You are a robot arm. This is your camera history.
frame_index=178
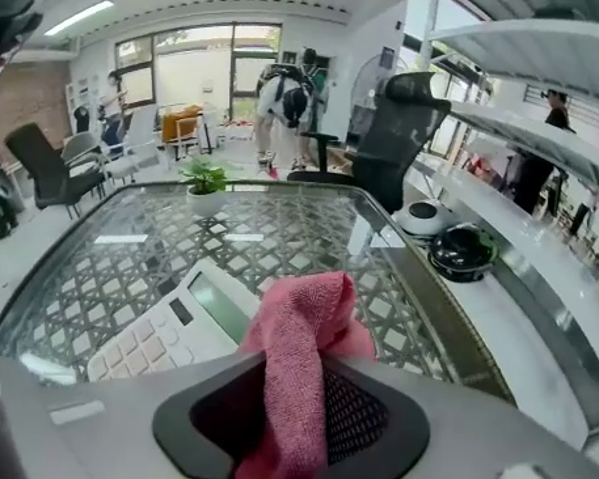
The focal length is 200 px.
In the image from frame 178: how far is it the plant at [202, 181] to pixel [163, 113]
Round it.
~4.4m
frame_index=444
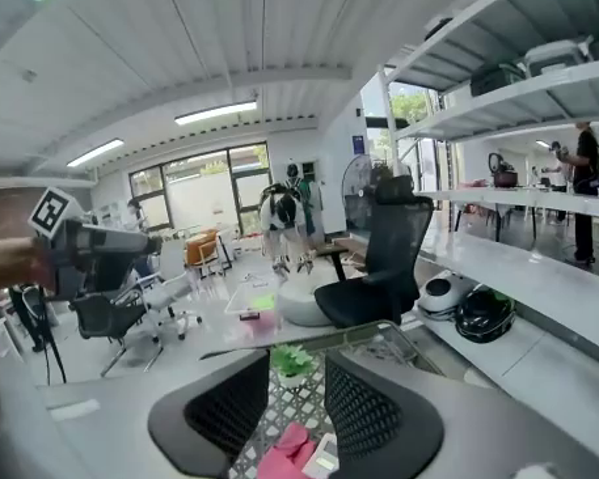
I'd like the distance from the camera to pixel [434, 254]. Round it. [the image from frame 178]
~0.9m
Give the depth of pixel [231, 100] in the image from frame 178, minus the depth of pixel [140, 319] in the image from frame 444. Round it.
1.6m
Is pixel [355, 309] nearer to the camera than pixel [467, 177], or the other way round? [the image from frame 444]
pixel [355, 309]
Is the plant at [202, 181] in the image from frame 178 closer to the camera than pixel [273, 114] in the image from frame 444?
yes
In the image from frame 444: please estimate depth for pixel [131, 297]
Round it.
~1.7m
